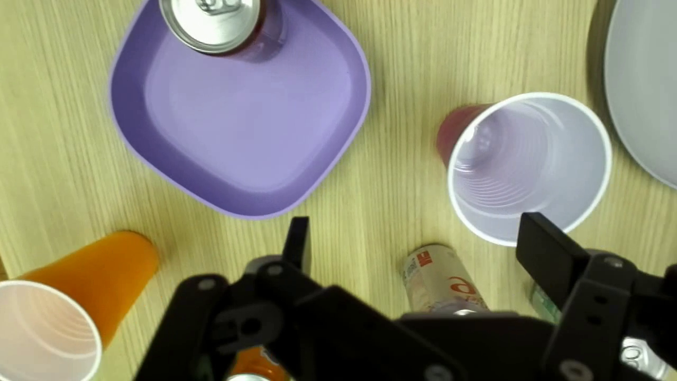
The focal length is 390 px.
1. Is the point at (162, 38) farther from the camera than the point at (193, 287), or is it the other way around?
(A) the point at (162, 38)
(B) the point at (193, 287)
(A)
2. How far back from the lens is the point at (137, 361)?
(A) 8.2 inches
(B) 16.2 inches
(B)
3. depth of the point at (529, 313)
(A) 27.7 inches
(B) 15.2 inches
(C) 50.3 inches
(B)
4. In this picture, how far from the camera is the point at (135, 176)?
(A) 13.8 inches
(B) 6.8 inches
(A)
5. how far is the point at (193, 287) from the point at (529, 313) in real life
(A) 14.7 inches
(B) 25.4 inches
(A)
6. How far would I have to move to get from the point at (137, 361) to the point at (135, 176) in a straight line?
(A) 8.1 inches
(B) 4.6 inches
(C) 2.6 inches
(A)
